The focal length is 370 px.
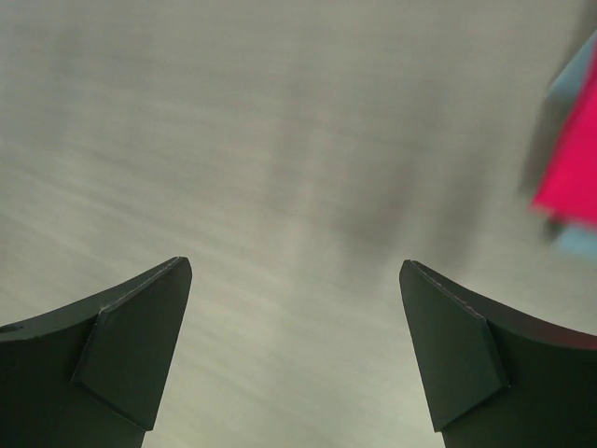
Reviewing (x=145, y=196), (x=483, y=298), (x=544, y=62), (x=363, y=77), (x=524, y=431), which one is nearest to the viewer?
(x=524, y=431)

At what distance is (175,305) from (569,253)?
8.65 inches

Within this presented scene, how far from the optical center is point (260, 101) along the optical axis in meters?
0.296

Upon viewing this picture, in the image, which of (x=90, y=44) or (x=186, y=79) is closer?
(x=186, y=79)

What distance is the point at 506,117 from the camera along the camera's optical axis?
22.6 cm

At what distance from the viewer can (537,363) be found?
0.212ft

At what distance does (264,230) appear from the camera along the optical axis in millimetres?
297

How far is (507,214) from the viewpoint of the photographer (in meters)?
0.227

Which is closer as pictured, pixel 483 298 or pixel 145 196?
pixel 483 298

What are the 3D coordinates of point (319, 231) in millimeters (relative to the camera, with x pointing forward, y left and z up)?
(278, -15, -6)

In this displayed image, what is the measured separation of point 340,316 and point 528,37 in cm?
21.9

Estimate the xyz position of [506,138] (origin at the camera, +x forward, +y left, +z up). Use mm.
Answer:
(226, -129, 53)

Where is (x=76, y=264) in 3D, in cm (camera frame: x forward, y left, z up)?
(39.1, 24.2, -4.4)

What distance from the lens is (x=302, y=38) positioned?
0.280 m

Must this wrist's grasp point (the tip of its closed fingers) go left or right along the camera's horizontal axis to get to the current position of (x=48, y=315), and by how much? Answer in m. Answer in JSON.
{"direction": "left", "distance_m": 0.057}

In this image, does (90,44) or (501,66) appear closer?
(501,66)

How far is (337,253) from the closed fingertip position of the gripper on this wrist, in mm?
127

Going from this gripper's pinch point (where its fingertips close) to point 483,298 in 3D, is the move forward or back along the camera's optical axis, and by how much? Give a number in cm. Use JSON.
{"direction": "back", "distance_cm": 4.7}

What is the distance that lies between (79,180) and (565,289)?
1.434 feet

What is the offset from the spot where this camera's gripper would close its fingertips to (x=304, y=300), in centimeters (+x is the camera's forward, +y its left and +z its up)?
(13.5, -0.6, -4.1)

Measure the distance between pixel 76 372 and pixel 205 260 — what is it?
24.9cm

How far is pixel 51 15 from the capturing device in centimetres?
39.9

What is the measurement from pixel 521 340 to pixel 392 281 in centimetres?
18.8

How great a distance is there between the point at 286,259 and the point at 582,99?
0.682ft

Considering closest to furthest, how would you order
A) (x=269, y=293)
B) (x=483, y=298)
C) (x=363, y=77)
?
(x=483, y=298), (x=363, y=77), (x=269, y=293)

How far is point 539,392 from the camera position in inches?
2.53

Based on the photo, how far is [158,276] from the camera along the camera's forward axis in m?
0.119
